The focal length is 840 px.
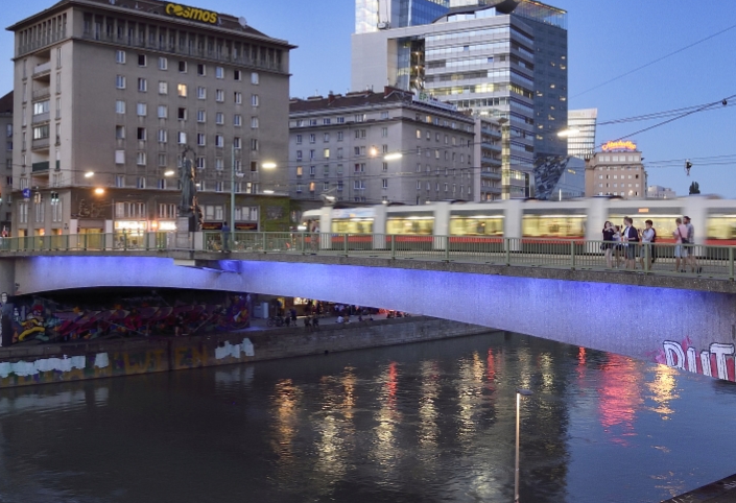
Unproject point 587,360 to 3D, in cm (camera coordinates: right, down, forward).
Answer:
(1418, 706, 5388)

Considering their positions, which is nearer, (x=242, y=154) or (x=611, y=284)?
(x=611, y=284)

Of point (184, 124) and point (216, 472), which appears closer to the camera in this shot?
point (216, 472)

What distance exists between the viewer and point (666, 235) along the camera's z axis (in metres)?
31.3

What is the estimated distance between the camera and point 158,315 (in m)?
54.2

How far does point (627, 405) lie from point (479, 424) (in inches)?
308

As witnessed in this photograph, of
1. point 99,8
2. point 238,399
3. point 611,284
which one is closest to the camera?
point 611,284

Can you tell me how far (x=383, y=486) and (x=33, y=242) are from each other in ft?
101

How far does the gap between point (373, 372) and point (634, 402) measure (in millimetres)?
17219

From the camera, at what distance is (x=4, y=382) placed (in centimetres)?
4646

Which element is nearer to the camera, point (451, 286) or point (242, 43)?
point (451, 286)

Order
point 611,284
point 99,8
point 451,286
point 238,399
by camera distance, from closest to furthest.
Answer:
1. point 611,284
2. point 451,286
3. point 238,399
4. point 99,8

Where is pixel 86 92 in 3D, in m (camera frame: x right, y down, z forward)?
(-23.10, -13.09, 70.97)

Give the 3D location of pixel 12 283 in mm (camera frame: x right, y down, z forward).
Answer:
(-21654, 1941, 53025)

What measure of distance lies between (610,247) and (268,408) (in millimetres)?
23547

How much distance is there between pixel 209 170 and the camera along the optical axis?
255 ft

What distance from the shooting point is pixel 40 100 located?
7551cm

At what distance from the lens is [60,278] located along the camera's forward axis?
48608 mm

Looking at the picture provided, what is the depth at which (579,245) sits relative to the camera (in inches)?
955

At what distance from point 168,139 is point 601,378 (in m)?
45.4

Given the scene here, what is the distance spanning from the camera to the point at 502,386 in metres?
45.9

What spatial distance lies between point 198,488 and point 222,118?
179ft

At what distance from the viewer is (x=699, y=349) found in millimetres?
20533
